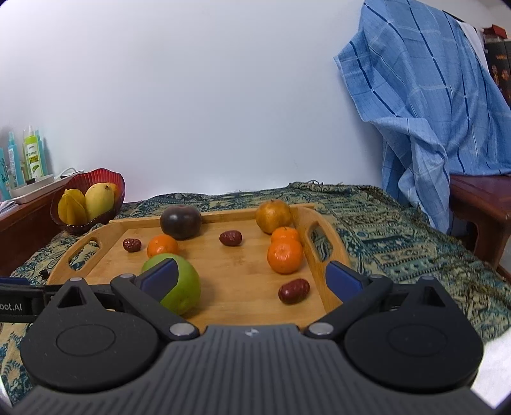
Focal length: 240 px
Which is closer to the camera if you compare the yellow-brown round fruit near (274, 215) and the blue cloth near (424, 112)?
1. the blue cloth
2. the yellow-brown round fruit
2
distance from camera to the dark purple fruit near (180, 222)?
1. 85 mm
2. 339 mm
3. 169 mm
2
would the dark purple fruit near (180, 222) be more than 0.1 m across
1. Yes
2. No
2
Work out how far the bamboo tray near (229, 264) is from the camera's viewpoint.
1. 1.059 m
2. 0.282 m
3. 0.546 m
2
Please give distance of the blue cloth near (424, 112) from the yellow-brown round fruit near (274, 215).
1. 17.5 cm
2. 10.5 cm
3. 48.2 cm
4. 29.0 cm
3
